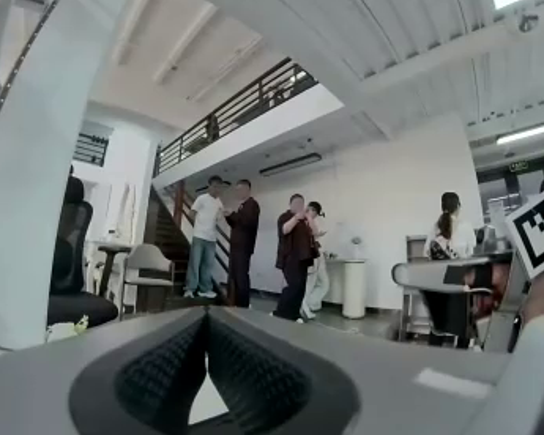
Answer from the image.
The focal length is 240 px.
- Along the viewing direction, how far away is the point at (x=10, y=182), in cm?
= 32.4
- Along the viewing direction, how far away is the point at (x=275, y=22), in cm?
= 147.9
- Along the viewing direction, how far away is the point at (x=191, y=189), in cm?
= 502.3
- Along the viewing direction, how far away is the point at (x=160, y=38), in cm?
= 429.7
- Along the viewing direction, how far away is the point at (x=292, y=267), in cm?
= 258.3
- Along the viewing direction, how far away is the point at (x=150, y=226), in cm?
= 248.3
